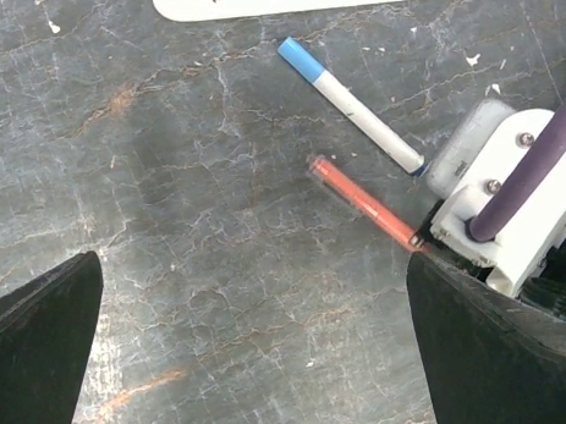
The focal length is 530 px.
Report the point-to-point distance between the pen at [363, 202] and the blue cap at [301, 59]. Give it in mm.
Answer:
roughly 97mm
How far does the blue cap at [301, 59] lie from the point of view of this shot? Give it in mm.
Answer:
roughly 324mm
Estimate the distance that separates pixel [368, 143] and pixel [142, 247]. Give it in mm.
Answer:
roughly 157mm
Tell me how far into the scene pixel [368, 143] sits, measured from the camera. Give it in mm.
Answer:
roughly 343mm
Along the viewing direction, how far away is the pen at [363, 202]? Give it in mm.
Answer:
roughly 333mm
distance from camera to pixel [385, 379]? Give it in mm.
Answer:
roughly 350mm
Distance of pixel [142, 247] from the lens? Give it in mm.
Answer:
roughly 314mm
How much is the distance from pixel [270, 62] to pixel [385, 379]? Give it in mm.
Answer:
roughly 217mm
